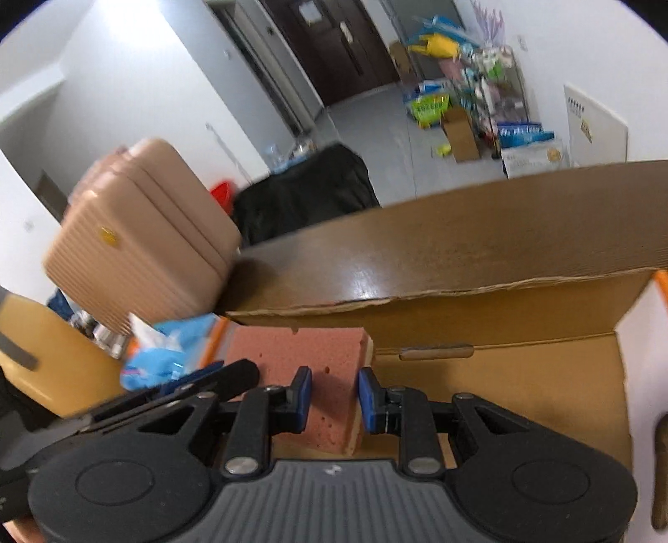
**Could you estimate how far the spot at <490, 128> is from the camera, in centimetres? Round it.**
141

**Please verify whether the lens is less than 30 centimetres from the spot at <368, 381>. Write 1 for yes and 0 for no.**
1

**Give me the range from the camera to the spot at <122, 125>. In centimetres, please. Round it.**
206

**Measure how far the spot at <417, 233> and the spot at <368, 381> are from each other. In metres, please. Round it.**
0.24

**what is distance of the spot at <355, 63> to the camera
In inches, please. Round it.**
129

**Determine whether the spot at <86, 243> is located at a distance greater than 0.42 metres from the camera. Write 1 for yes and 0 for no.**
0

